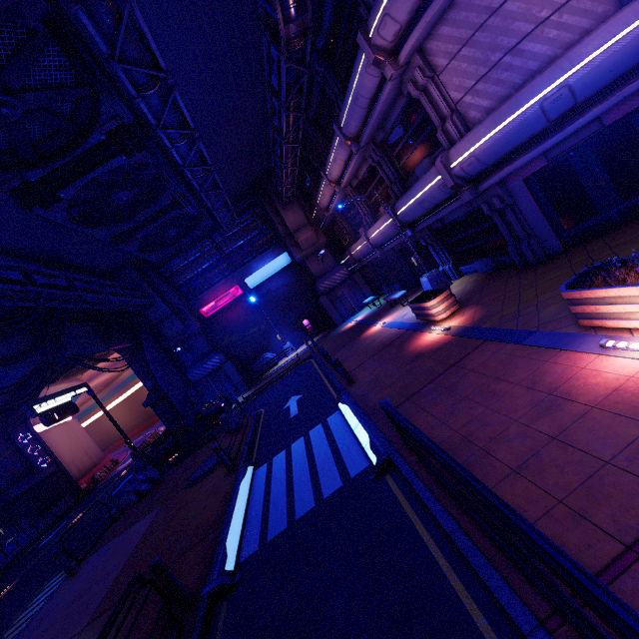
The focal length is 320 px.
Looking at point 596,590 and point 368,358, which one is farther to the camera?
point 368,358

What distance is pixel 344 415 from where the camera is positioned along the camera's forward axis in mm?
9531

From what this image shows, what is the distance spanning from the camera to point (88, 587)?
951 cm

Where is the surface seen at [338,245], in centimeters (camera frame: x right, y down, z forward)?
(182, -696, 2989)

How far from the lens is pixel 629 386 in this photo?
4.25 m

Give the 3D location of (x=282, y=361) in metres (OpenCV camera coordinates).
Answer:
(-3.29, 3.72, 28.05)

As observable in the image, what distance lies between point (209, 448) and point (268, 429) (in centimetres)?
455

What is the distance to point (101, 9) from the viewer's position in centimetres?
607

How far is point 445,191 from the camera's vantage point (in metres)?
11.3

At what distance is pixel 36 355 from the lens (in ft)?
51.4

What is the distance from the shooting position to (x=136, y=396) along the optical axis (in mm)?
64000

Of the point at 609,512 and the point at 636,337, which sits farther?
the point at 636,337

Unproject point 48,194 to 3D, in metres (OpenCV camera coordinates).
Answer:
(-9.90, -4.58, 11.67)

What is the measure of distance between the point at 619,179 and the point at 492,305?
4.69 metres

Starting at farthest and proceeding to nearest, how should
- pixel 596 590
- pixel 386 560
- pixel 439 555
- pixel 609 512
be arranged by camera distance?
pixel 386 560 → pixel 439 555 → pixel 609 512 → pixel 596 590

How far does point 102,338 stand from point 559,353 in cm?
2498

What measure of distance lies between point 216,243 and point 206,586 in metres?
23.8

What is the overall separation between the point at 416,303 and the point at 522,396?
720cm

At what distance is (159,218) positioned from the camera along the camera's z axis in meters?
17.8

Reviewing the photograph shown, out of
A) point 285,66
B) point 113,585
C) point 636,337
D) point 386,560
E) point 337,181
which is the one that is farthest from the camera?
point 337,181

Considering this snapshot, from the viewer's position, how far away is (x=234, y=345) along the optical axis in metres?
29.2

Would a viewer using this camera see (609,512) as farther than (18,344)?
No

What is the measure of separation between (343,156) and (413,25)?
760 centimetres
